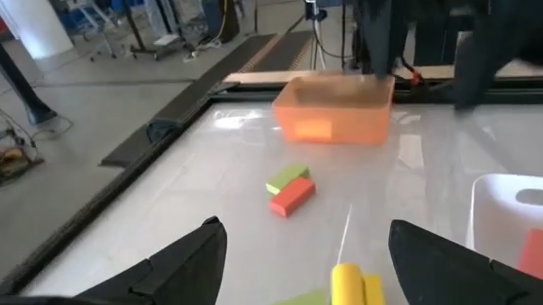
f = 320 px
- remaining stroke from fingertips to the yellow block at (348, 290): 13.5 centimetres
- the red block at (295, 193) from gripper fingertips: 30.8 centimetres
- Up or down in image to aim the fingers at the yellow block at (348, 290): down
- the yellow block at (348, 290) lateral position vs fingertips: 5.0 centimetres right
